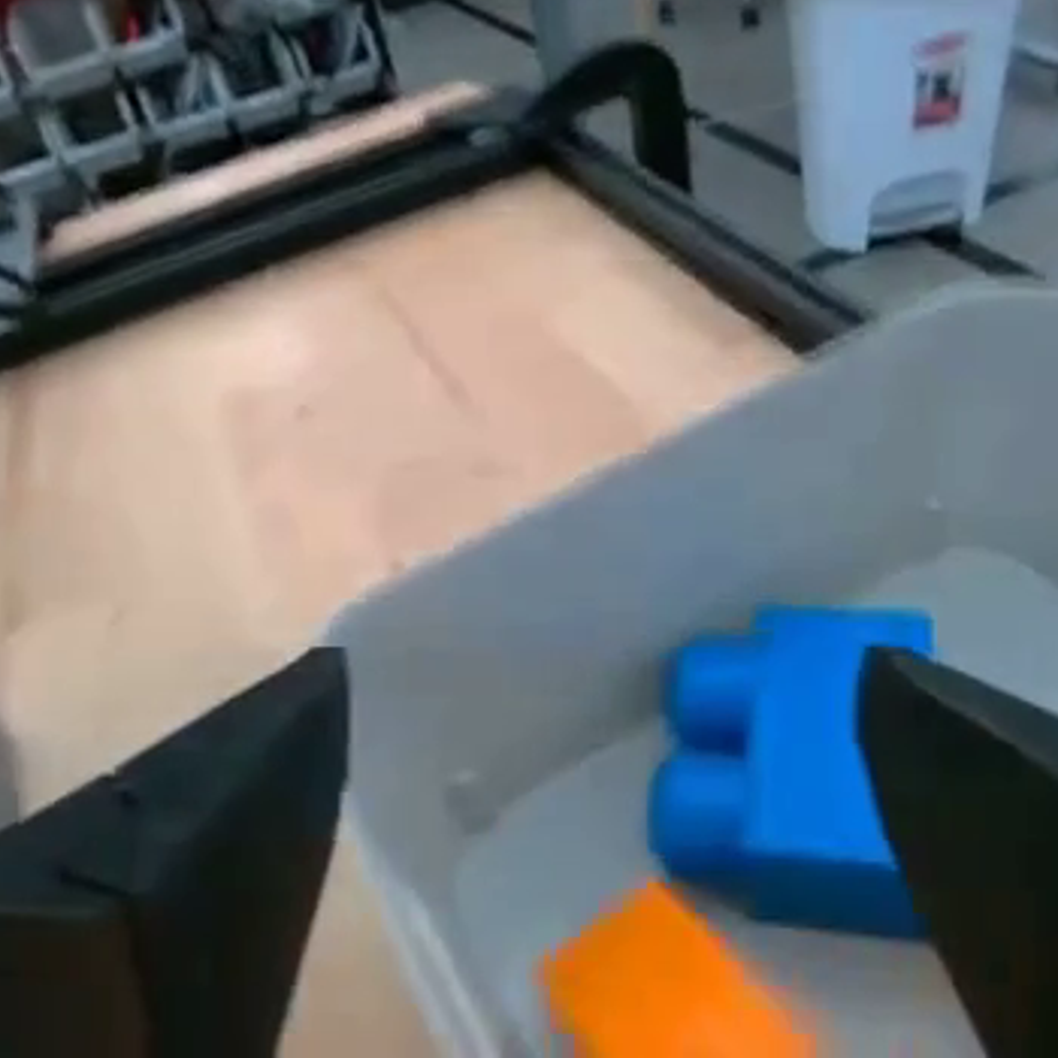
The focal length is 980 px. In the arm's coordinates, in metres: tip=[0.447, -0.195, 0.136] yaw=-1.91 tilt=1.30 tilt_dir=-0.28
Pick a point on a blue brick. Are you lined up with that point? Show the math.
Blue brick: pixel (766, 829)
Going straight down, the gripper lands at: (677, 1039)
Gap right in the image ≈ 0.022 m
Gap up in the image ≈ 0.040 m
Image right, in the arm's axes = (cos(yaw), sin(yaw)) = (cos(-1.91), sin(-1.91)) = (-0.333, -0.943)
Image up, in the arm's axes = (-sin(yaw), cos(yaw)) = (0.943, -0.333)
Move = gap right × image right + gap up × image up = 0.022 × (-0.333, -0.943) + 0.040 × (0.943, -0.333) = (0.030, -0.034) m
New position = tip + move = (0.447, -0.195) + (0.030, -0.034) = (0.477, -0.229) m
Length of the move = √(0.030² + (-0.034)²) = 0.045 m
Lined up (within 0.02 m)? 0.045 ≥ 0.02, so no
